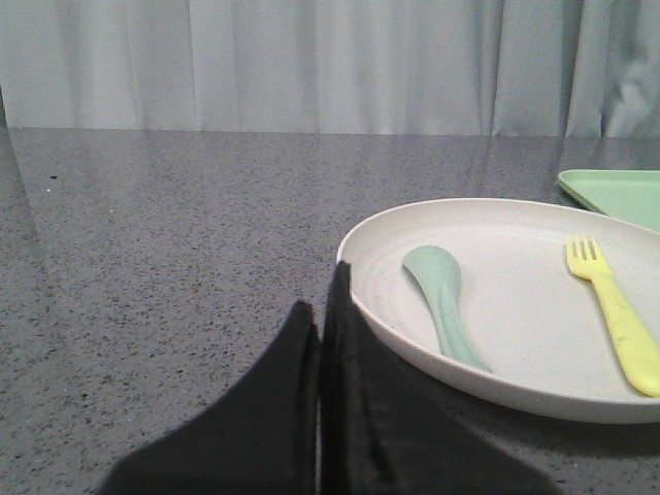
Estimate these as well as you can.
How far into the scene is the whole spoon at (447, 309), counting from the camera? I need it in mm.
Somewhere near 281 millimeters.
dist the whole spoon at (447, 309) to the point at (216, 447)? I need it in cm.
Close to 23.4 centimeters.
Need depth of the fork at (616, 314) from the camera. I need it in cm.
The fork at (616, 314) sits about 27.9 centimeters away.
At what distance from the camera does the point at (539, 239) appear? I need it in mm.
Roughly 373 millimeters.
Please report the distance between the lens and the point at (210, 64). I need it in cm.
72.3 centimeters, roughly.
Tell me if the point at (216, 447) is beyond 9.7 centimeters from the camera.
No.
